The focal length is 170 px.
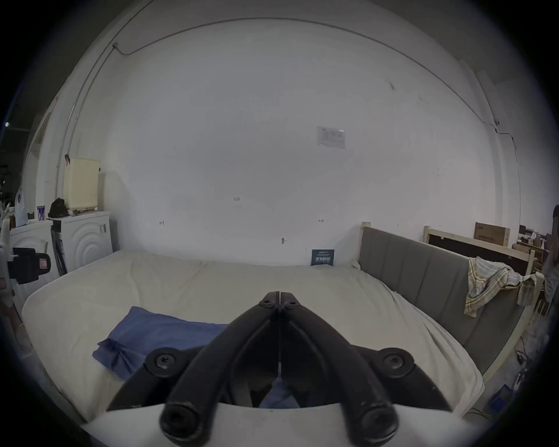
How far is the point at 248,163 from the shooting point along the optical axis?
1110 mm

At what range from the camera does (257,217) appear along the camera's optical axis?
45.59 inches

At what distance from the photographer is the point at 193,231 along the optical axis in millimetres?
1144

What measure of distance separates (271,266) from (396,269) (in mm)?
800

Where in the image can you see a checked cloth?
(489, 280)

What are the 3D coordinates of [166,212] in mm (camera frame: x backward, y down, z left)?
(-1116, -91, 900)

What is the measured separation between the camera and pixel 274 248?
1189mm

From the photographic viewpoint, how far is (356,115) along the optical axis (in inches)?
42.95

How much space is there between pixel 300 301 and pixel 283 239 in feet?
1.811

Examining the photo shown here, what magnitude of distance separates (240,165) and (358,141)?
0.945 metres

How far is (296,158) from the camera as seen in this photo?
1.122 metres

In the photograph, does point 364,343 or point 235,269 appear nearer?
point 364,343

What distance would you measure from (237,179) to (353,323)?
108.6 cm

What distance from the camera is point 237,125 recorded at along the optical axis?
1.067 meters

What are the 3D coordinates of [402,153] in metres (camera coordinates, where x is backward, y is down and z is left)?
(-1.147, -0.639, -1.127)

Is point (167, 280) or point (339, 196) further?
point (339, 196)

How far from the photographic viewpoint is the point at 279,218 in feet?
3.830

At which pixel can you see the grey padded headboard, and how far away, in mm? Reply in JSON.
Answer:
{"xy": [422, 266], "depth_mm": 511}

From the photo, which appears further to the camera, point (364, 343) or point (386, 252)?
point (386, 252)
